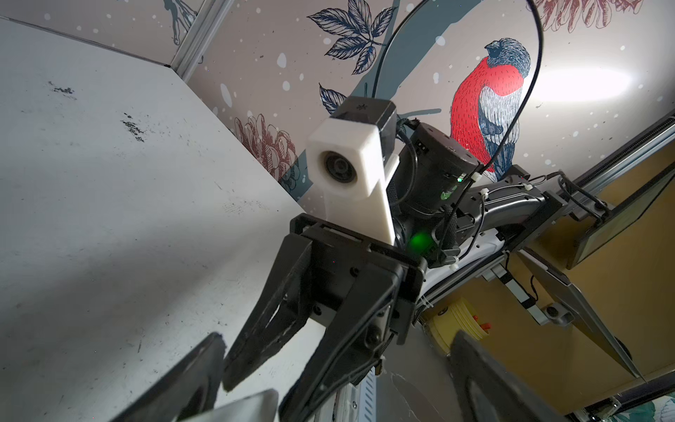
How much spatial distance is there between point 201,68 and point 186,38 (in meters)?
0.07

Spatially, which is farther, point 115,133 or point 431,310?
point 431,310

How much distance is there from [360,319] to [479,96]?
0.66 m

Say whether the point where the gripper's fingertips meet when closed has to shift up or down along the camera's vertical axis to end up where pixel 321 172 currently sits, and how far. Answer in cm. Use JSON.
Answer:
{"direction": "up", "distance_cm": 6.8}

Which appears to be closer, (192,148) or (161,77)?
(192,148)

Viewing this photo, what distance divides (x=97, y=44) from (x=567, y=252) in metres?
1.30

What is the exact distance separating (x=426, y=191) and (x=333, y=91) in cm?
54.6

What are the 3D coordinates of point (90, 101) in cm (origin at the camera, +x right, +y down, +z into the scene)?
(-40.3, -16.0, 38.8)

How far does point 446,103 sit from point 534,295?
59.7 centimetres

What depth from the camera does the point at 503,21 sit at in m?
0.54

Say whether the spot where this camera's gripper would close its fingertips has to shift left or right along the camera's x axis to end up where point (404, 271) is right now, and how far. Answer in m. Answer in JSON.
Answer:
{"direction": "right", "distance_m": 0.043}

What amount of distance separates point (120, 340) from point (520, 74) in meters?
0.84

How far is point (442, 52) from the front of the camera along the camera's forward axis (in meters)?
0.58

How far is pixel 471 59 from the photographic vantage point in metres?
0.57

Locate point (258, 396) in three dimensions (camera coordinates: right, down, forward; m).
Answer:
(-0.029, 0.066, 0.088)

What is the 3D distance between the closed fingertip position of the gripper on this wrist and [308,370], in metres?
0.02

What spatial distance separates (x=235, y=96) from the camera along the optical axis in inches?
28.37

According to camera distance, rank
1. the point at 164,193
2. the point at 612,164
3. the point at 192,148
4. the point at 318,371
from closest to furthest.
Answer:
the point at 318,371, the point at 164,193, the point at 192,148, the point at 612,164

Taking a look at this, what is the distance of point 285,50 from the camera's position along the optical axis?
65.4cm

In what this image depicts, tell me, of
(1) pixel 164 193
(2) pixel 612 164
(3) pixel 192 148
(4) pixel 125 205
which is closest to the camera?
(4) pixel 125 205

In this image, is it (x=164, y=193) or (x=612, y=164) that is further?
(x=612, y=164)

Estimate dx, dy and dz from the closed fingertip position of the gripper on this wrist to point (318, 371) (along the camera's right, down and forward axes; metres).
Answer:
(-0.007, 0.018, 0.011)

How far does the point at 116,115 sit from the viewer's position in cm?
41.0

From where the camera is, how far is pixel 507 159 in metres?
0.63

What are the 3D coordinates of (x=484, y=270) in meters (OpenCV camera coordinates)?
(0.439, 0.178, 0.701)

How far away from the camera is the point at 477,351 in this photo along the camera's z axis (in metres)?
0.08

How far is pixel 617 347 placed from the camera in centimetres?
57.8
